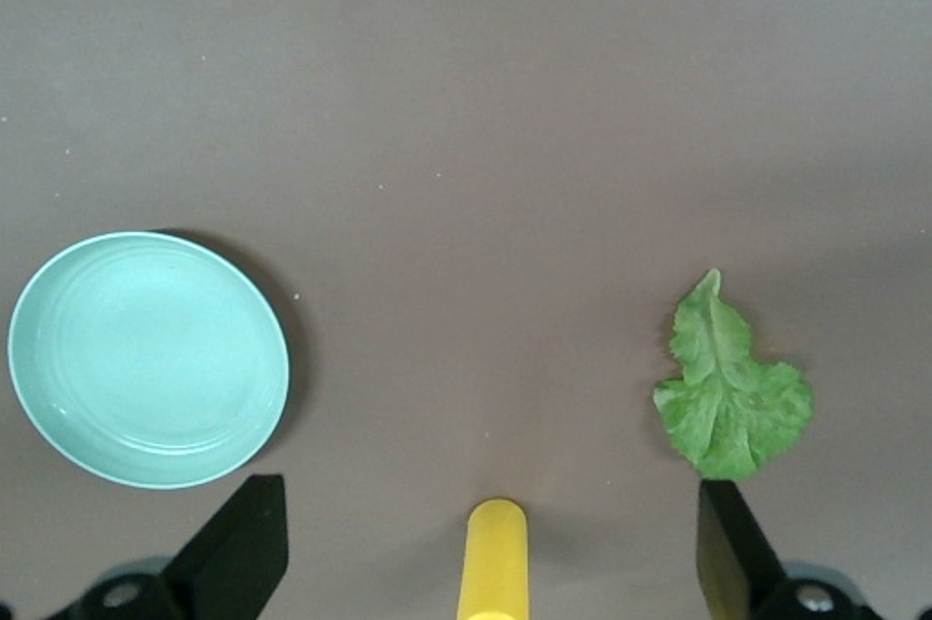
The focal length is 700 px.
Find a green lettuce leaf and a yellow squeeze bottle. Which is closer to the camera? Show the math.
Green lettuce leaf: pixel (731, 390), depth ≈ 54.6 cm
Yellow squeeze bottle: pixel (490, 584), depth ≈ 46.6 cm
Depths: 46.6 < 54.6
Closer to the camera: yellow squeeze bottle
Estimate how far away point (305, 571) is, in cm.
57.6
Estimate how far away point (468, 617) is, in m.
0.442
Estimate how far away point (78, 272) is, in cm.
50.3
